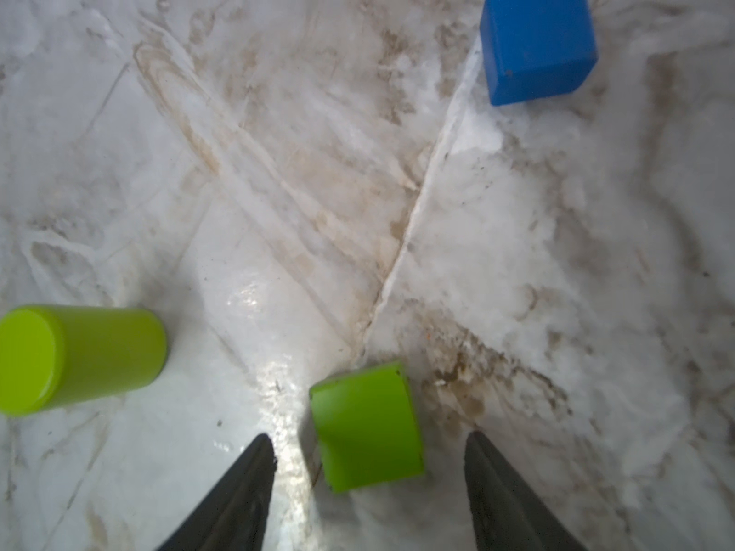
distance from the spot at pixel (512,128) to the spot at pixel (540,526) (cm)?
10.9 cm.
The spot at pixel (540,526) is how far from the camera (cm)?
6.1 cm.
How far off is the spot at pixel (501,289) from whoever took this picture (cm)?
10.5 cm.
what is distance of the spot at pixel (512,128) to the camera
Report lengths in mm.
110 mm.
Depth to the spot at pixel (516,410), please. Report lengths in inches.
3.9 in.
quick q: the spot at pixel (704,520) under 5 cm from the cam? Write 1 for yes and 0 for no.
0
